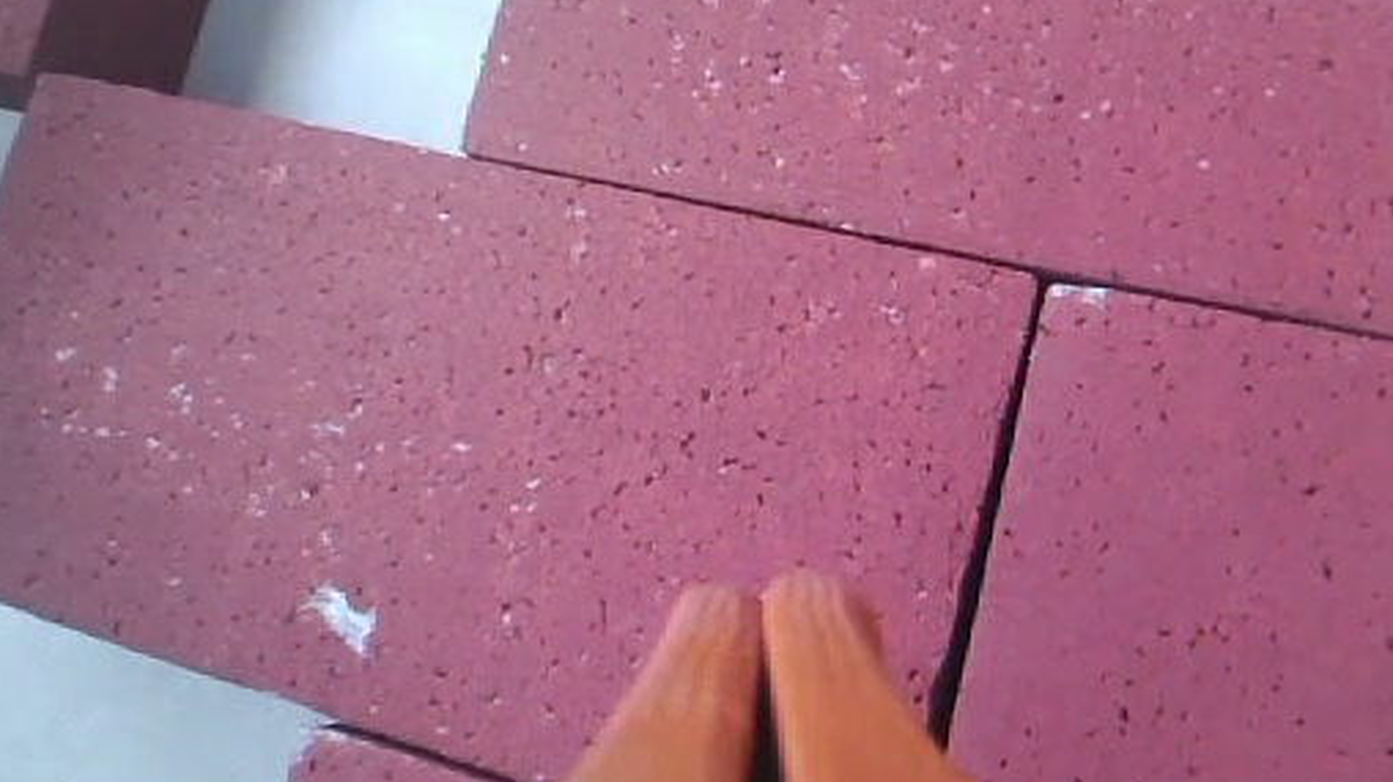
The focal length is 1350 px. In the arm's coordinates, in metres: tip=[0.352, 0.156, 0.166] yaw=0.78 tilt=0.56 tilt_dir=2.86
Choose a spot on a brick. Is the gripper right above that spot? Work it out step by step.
Brick: pixel (1312, 670)
Spot straight below the gripper: (968, 587)
Error right in the image ≈ 0.059 m
Error up in the image ≈ -0.012 m
Image right, in the arm's axes = (cos(yaw), sin(yaw)) = (cos(0.78), sin(0.78)) = (0.711, 0.703)
Image up, in the arm's axes = (-sin(yaw), cos(yaw)) = (-0.703, 0.711)
Move = error right * image right + error up * image up = 0.059 * (0.711, 0.703) + (-0.012) * (-0.703, 0.711) = (0.050, 0.033) m
Goal = tip + move = (0.352, 0.156) + (0.050, 0.033) = (0.402, 0.189) m
Length of the move = sqrt(0.050^2 + 0.033^2) = 0.060 m
Lined up (within 0.02 m)? 0.060 >= 0.02, so no
